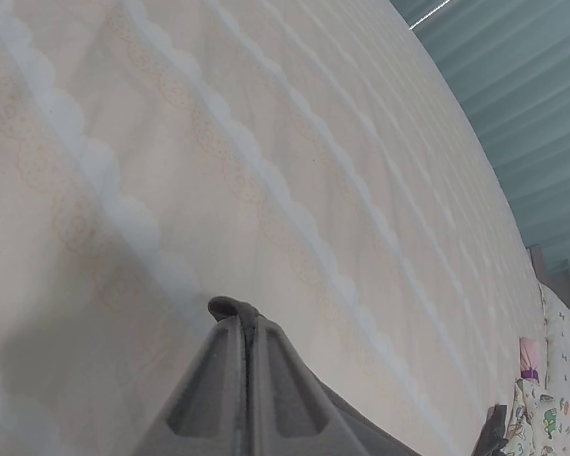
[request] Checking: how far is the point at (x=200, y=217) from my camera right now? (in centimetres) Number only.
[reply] 13.0
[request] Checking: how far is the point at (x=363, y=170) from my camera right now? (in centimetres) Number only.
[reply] 24.1
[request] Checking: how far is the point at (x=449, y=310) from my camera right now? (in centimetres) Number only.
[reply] 29.8
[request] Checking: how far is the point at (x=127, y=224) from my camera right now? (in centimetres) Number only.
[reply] 10.6
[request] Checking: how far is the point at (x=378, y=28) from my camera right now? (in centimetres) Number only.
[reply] 47.8
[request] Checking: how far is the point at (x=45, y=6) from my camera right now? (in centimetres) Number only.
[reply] 9.1
